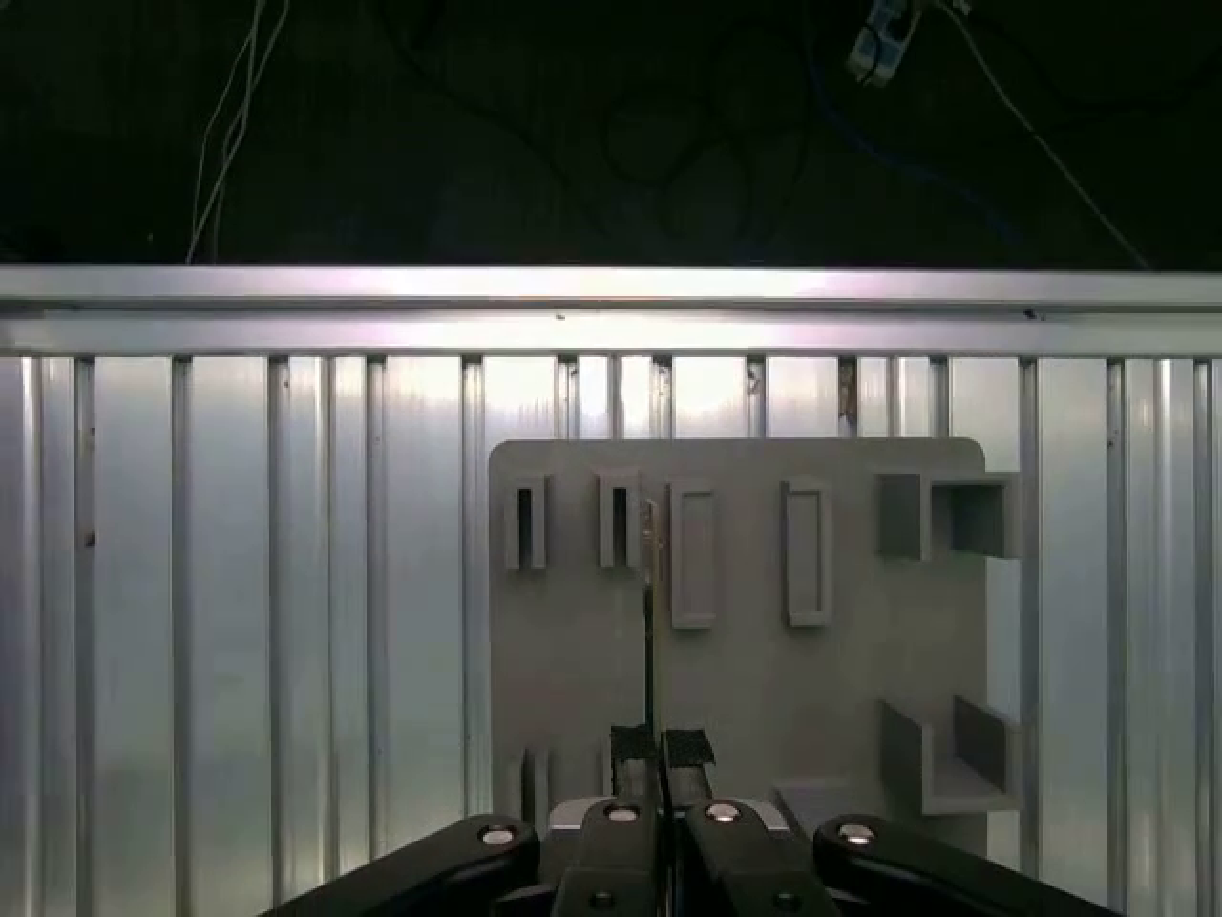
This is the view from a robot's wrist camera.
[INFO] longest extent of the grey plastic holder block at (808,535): 0.059 m.
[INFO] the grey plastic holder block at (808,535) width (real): 0.019 m.
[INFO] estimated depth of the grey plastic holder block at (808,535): 0.304 m.
